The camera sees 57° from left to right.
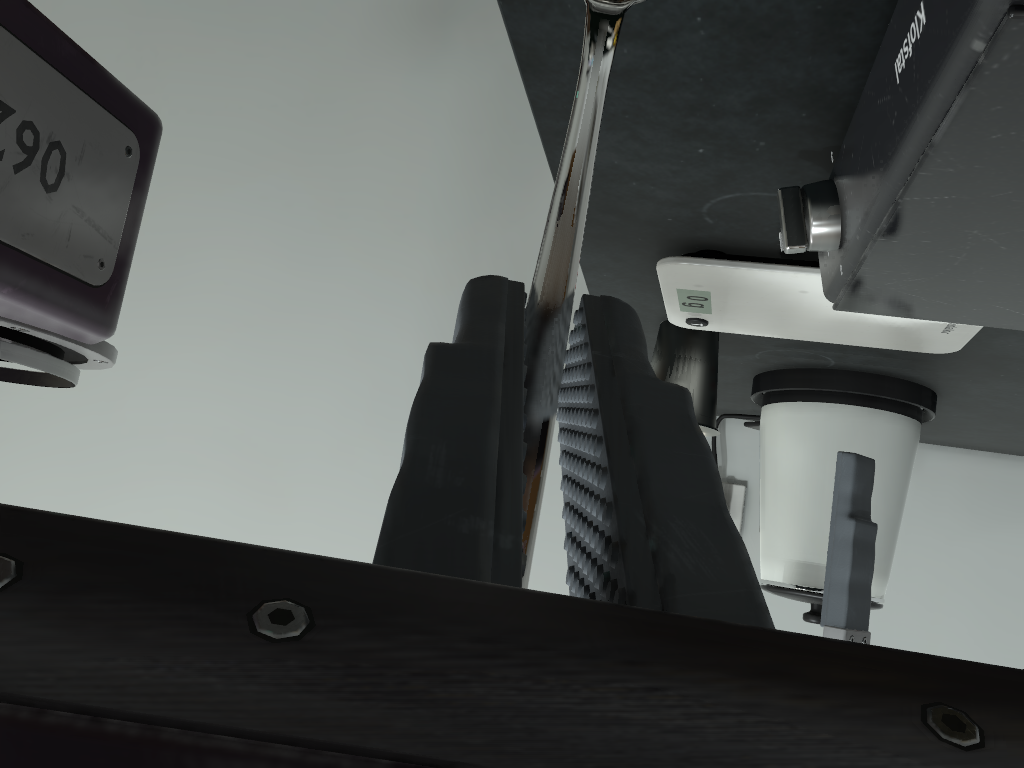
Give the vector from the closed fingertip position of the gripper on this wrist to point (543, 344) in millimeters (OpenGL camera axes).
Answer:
(0, 0, 4)

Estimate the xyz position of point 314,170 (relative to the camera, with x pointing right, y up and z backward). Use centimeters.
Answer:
(-30.5, 33.0, -146.3)

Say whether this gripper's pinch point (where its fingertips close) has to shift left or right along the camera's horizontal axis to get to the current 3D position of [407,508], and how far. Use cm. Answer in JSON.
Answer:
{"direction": "left", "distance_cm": 1.7}

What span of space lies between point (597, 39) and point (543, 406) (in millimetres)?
69

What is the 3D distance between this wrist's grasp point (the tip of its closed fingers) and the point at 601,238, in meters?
0.475

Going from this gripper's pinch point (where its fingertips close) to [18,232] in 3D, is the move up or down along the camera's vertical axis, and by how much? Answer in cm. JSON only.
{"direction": "up", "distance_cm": 3.4}

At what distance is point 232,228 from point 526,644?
1487 millimetres

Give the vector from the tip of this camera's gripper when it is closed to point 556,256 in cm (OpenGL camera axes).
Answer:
(0.3, 1.6, 0.7)

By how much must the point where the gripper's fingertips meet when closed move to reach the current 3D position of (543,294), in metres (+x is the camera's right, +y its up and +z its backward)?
(0.000, 0.009, 0.006)

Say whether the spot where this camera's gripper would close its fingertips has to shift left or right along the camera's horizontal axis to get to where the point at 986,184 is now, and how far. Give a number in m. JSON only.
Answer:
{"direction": "right", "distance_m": 0.160}

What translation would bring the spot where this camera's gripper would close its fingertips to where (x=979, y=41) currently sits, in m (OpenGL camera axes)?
(0.121, 0.085, -0.072)

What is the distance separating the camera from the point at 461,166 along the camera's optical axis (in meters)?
1.423

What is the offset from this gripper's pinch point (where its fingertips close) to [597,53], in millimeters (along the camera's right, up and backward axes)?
(10, 52, 13)

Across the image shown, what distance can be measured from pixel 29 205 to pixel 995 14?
0.265 metres

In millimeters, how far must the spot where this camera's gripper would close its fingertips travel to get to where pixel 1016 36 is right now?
160

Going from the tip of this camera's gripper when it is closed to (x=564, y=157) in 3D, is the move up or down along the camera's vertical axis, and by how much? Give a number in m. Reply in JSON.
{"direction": "up", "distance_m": 0.034}

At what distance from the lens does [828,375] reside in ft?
2.970

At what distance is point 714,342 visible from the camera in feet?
2.694

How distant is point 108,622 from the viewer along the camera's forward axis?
64 millimetres

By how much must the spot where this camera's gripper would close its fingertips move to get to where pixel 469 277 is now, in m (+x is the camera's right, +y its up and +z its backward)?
(-0.068, 0.148, -1.201)
